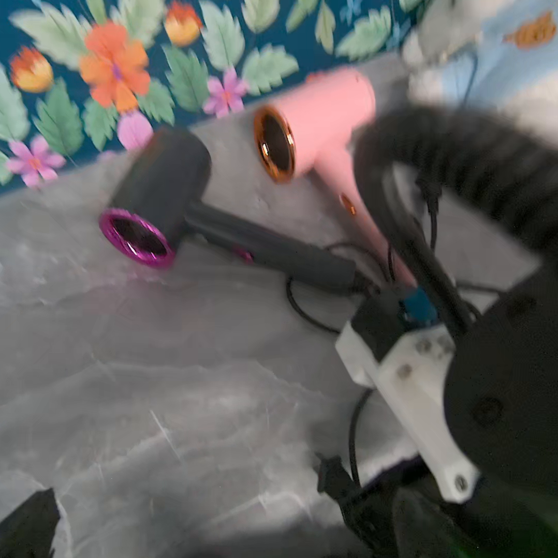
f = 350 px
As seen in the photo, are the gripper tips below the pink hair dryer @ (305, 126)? yes
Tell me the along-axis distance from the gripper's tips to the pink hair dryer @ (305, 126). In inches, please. ~12.3 in
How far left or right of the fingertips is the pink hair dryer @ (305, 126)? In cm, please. right by 7.1 cm
